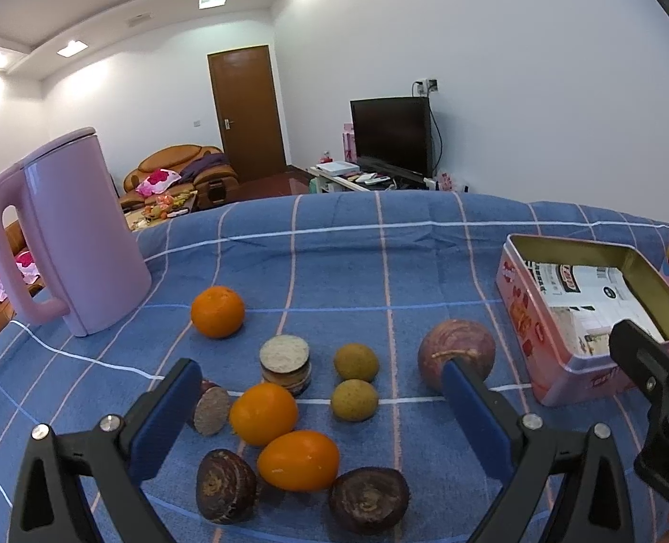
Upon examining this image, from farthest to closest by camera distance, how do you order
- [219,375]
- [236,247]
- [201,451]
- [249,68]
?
1. [249,68]
2. [236,247]
3. [219,375]
4. [201,451]

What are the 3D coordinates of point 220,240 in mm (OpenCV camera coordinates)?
(-129, -35, 311)

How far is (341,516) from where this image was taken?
94 millimetres

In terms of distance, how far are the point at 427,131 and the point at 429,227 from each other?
4.221 ft

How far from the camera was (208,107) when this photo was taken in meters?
3.285

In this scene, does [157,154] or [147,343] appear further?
[157,154]

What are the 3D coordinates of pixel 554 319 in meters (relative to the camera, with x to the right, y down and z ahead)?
(0.136, 0.028, 0.140)

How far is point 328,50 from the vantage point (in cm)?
208.5

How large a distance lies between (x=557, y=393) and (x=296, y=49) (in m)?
3.761

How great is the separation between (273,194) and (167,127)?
6.059 ft

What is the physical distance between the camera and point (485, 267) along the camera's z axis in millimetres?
263

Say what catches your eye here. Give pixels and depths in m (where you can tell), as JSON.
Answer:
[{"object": "pink tin", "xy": [523, 314], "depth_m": 0.182}, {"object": "purple round fruit", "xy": [454, 351]}, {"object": "kettle", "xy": [77, 238], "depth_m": 0.206}]

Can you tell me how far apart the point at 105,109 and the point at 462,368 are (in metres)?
4.532

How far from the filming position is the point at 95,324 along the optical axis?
0.777ft

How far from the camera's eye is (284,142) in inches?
157.75

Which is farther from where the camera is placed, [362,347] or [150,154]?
[150,154]

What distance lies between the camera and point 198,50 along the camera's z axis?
280.7 centimetres

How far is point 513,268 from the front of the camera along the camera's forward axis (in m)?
0.206
